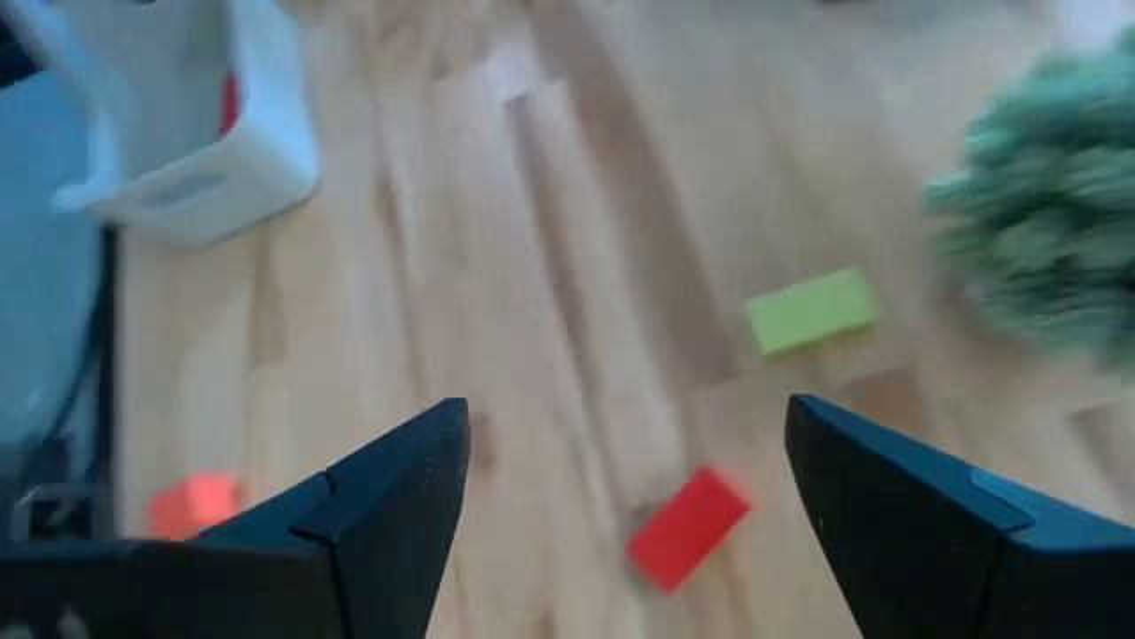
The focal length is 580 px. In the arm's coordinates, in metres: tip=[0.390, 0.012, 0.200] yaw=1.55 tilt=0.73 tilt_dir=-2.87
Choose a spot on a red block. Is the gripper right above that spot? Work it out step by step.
Red block: at (687, 526)
Going straight down, the gripper lands at: (697, 483)
Error right in the image ≈ -0.006 m
Error up in the image ≈ -0.020 m
Image right, in the arm's axes = (cos(yaw), sin(yaw)) = (cos(1.55), sin(1.55)) = (0.021, 1.000)
Image up, in the arm's axes = (-sin(yaw), cos(yaw)) = (-1.000, 0.021)
Move = error right × image right + error up × image up = -0.006 × (0.021, 1.000) + (-0.020) × (-1.000, 0.021) = (0.020, -0.006) m
New position = tip + move = (0.390, 0.012) + (0.020, -0.006) = (0.410, 0.006) m
Distance to move = √(0.020² + (-0.006)²) = 0.021 m
Lined up (within 0.02 m)? 0.021 ≥ 0.02, so no
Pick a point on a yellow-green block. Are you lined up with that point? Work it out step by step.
Yellow-green block: at (825, 307)
Going straight down, the gripper lands at: (697, 483)
Error right in the image ≈ 0.070 m
Error up in the image ≈ 0.087 m
Image right, in the arm's axes = (cos(yaw), sin(yaw)) = (cos(1.55), sin(1.55)) = (0.021, 1.000)
Image up, in the arm's axes = (-sin(yaw), cos(yaw)) = (-1.000, 0.021)
Move = error right × image right + error up × image up = 0.070 × (0.021, 1.000) + 0.087 × (-1.000, 0.021) = (-0.086, 0.072) m
New position = tip + move = (0.390, 0.012) + (-0.086, 0.072) = (0.304, 0.084) m
Distance to move = √((-0.086)² + 0.072²) = 0.112 m
Lined up (within 0.02 m)? 0.112 ≥ 0.02, so no
